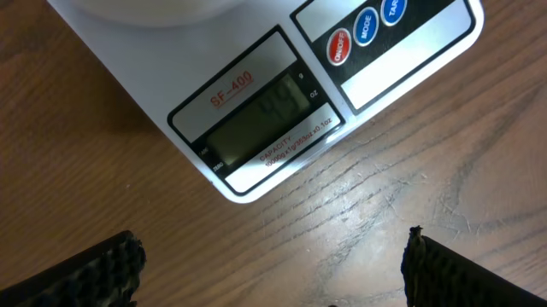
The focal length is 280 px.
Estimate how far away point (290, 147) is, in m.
0.14
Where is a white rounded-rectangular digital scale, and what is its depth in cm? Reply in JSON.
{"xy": [257, 82], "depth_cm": 12.9}
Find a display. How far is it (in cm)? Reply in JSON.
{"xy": [267, 118], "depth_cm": 13.5}
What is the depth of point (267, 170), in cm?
14.4
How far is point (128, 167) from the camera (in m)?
0.16
